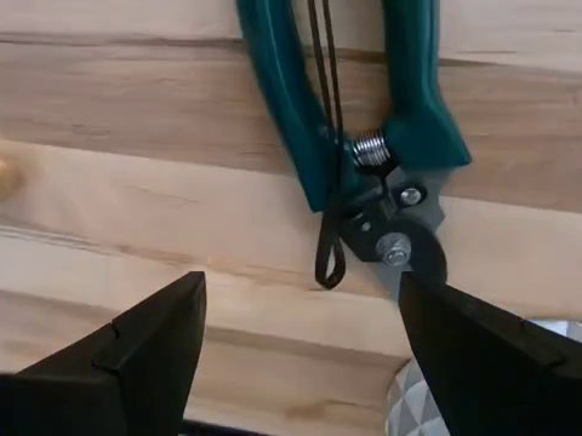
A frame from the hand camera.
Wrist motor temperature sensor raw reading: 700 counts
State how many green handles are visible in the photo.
There are two green handles.
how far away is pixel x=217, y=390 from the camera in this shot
8.2 inches
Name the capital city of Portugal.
Lisbon
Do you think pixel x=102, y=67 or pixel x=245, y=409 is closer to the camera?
Pixel x=102, y=67
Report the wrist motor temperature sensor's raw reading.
The raw reading is 700 counts.
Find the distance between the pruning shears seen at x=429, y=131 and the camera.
4.1 inches
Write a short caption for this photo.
Green-handled pruning shears on a wooden surface
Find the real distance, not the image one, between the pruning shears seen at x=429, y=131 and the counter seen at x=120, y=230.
4.7 inches
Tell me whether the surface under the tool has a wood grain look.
Yes, it does.
